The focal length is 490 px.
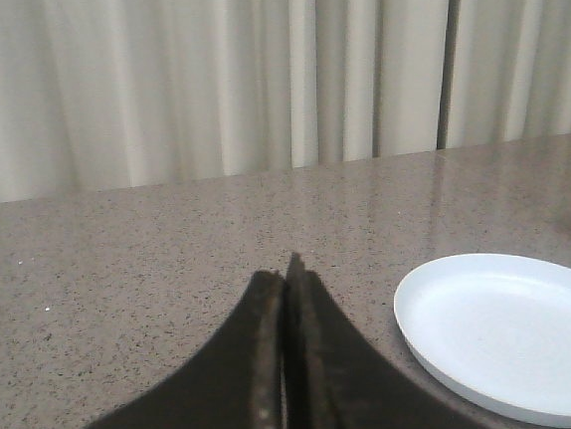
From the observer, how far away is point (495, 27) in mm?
766

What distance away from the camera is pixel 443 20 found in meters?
0.724

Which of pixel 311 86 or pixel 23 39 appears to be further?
pixel 311 86

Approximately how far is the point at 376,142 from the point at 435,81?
130mm

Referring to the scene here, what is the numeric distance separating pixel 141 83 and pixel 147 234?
0.726ft

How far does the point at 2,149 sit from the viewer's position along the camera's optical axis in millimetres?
631

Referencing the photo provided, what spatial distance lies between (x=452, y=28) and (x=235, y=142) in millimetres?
377

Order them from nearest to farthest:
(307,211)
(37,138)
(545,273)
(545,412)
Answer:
(545,412) → (545,273) → (307,211) → (37,138)

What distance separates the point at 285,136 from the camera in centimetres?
74.5

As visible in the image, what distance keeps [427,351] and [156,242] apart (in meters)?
0.309

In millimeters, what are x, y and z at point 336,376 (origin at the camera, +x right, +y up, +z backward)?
(8, -24, -74)

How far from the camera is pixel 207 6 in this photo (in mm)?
639

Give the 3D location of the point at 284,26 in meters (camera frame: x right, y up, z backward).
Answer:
(-0.002, 0.264, -0.676)

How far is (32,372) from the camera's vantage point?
14.08 inches

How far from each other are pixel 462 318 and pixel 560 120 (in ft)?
2.062

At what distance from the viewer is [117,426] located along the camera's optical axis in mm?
59

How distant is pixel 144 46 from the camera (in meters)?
0.635

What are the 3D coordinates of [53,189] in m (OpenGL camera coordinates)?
(-0.323, 0.035, -0.683)

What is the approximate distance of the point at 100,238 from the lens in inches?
21.55

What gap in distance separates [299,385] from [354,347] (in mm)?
13

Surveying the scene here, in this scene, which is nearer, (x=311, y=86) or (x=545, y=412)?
(x=545, y=412)

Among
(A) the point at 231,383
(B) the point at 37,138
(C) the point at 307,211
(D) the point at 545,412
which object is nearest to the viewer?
(A) the point at 231,383

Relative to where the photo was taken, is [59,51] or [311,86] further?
[311,86]
